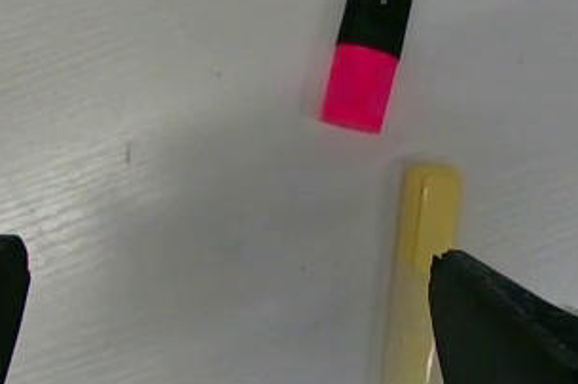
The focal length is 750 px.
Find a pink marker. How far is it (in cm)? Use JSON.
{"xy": [378, 0], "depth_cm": 30.5}
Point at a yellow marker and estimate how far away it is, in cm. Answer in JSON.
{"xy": [429, 216], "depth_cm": 30.9}
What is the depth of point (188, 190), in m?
0.312
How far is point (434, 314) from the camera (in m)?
0.146
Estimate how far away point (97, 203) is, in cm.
30.8
